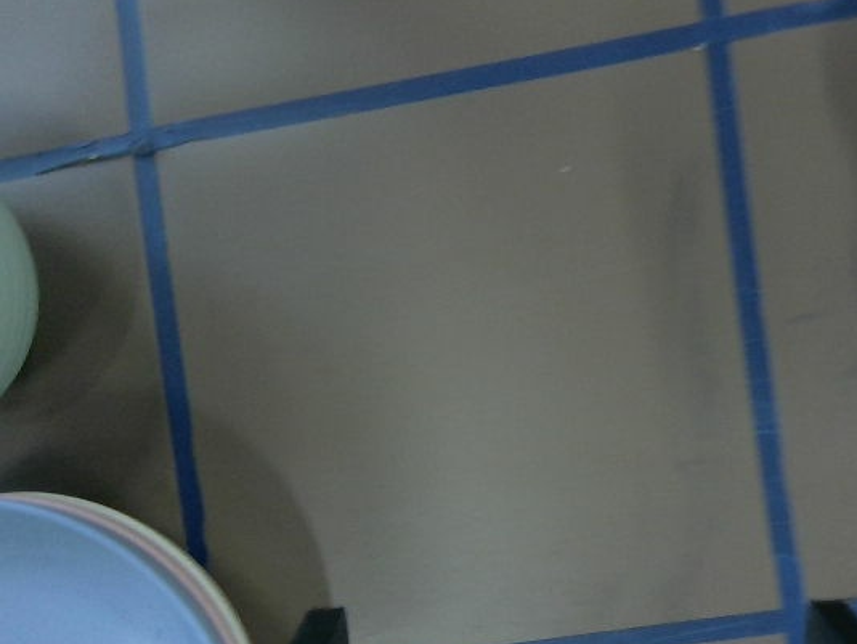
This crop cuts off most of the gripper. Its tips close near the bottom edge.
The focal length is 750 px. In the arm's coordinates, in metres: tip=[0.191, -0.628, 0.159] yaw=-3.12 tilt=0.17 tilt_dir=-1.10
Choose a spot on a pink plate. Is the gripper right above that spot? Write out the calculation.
Pink plate: pixel (227, 631)
Going straight down, the gripper lands at: (574, 504)
Gap right in the image: about -0.138 m
Gap up in the image: about -0.045 m
Image right, in the arm's axes = (cos(yaw), sin(yaw)) = (cos(-3.12), sin(-3.12)) = (-1.000, -0.022)
Image up, in the arm's axes = (-sin(yaw), cos(yaw)) = (0.022, -1.000)
Move = gap right * image right + gap up * image up = -0.138 * (-1.000, -0.022) + (-0.045) * (0.022, -1.000) = (0.137, 0.048) m
Goal = tip + move = (0.191, -0.628) + (0.137, 0.048) = (0.328, -0.580) m
Length of the move = sqrt(0.137^2 + 0.048^2) = 0.145 m
Lined up (within 0.02 m)? 0.145 >= 0.02, so no
